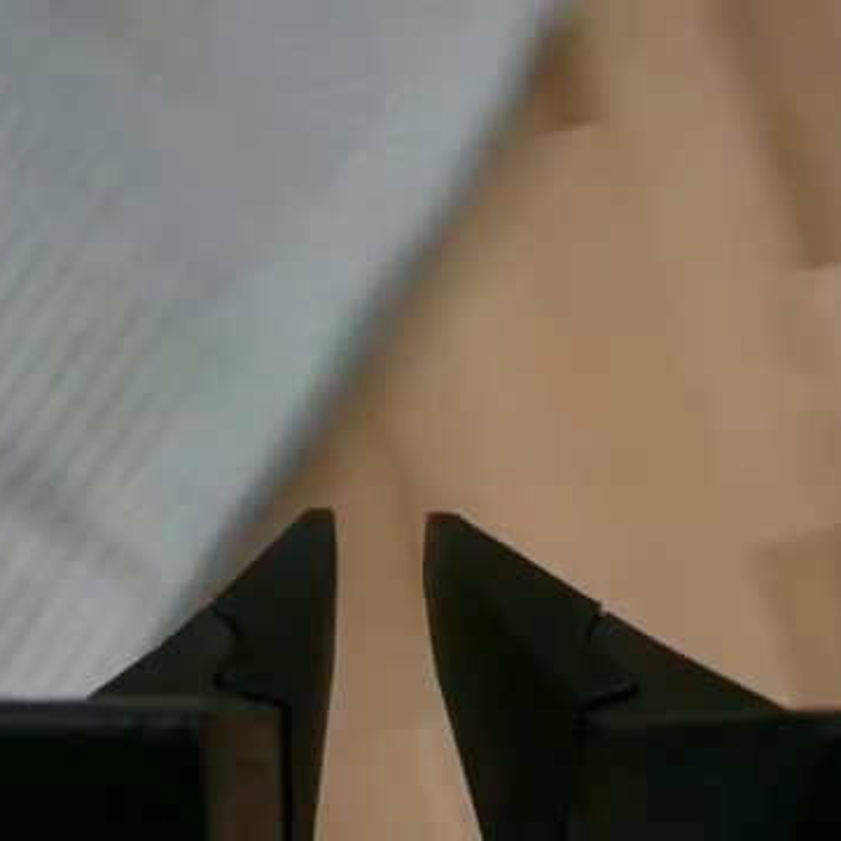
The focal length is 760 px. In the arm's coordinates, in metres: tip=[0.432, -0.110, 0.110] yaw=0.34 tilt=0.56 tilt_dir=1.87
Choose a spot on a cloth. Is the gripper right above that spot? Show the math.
Cloth: pixel (31, 304)
Where the gripper would land: (348, 574)
Offset right in the image ≈ -0.083 m
Offset up in the image ≈ 0.070 m
Image right, in the arm's axes = (cos(yaw), sin(yaw)) = (cos(0.34), sin(0.34)) = (0.943, 0.333)
Image up, in the arm's axes = (-sin(yaw), cos(yaw)) = (-0.333, 0.943)
Move = offset right * image right + offset up * image up = -0.083 * (0.943, 0.333) + 0.070 * (-0.333, 0.943) = (-0.102, 0.038) m
Target = tip + move = (0.432, -0.110) + (-0.102, 0.038) = (0.330, -0.072) m
Distance to move = sqrt((-0.102)^2 + 0.038^2) = 0.109 m
Lined up (within 0.02 m)? 0.109 >= 0.02, so no
